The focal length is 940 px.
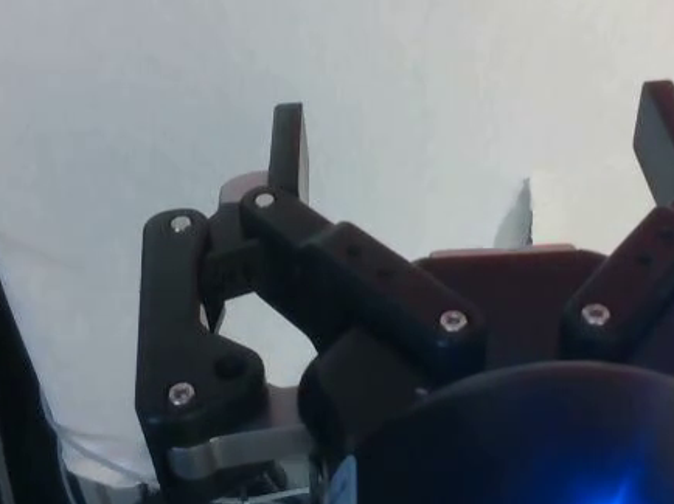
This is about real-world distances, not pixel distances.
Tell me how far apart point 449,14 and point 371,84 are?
0.209 ft

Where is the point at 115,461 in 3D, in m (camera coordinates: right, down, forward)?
(-0.200, 0.189, 0.859)

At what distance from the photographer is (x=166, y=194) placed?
63.2 cm

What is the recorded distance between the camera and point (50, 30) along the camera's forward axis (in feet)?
1.80

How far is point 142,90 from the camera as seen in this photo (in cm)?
57.4

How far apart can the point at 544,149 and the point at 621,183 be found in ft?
0.19

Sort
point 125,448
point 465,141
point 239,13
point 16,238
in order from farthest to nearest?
point 125,448 → point 16,238 → point 465,141 → point 239,13

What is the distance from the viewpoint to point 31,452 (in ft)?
3.90

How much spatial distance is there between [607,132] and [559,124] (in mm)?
30

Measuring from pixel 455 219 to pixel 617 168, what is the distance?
0.352ft

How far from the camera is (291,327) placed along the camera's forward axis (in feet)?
2.35

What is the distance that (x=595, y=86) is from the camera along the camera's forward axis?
0.55 m

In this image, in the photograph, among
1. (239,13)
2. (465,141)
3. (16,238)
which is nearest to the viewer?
(239,13)

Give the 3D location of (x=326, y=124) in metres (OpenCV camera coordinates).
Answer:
(-0.006, -0.079, 0.582)

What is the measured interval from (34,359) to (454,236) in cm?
36.0

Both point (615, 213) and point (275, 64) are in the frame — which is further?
point (615, 213)

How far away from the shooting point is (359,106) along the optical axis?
570 millimetres

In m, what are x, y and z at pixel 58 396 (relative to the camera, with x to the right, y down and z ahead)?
(-0.234, 0.121, 0.800)

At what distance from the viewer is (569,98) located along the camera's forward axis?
555 millimetres

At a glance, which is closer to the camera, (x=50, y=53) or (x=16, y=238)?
(x=50, y=53)

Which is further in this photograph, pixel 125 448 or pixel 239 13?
pixel 125 448

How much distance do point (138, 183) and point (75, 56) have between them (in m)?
0.10

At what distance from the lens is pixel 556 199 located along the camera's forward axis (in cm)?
60.7
